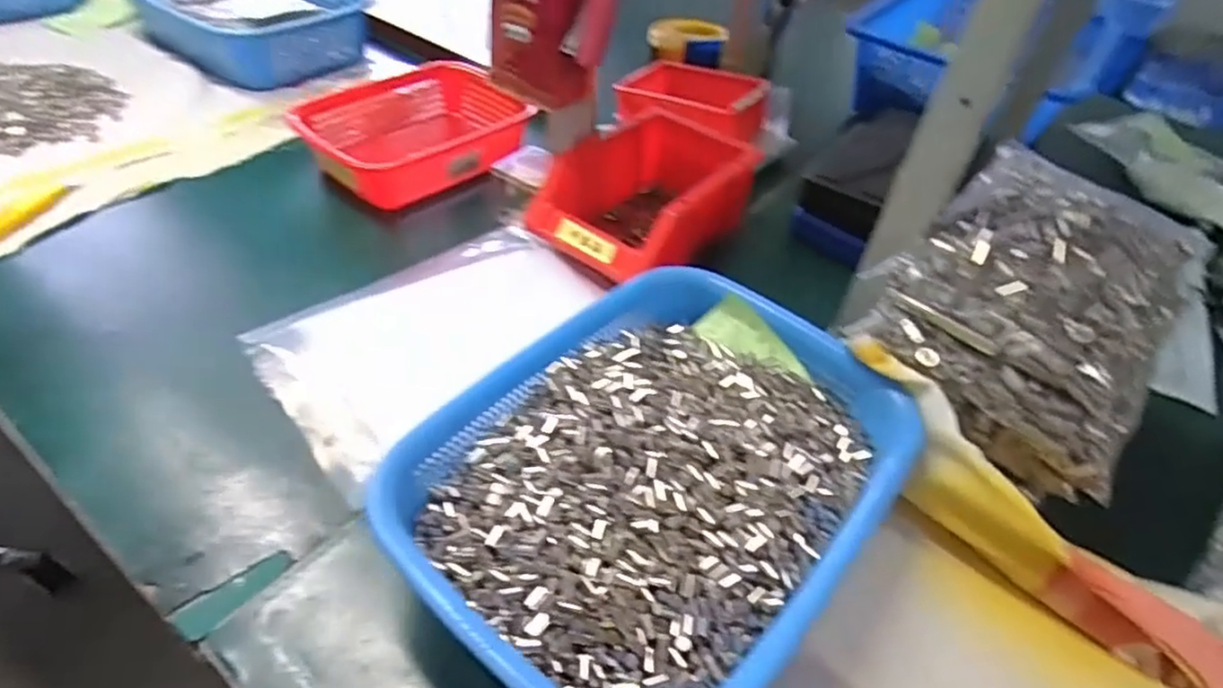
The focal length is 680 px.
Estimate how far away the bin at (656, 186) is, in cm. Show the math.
Endpoints: (567, 150), (723, 236)
Real size ≈ 15.6 cm
Size in pixels = √((723 - 567)² + (236 - 150)²) = 178 px
Distance = focal length × real size / size in pixels = 680 × 15.6 / 178 = 59.6 cm
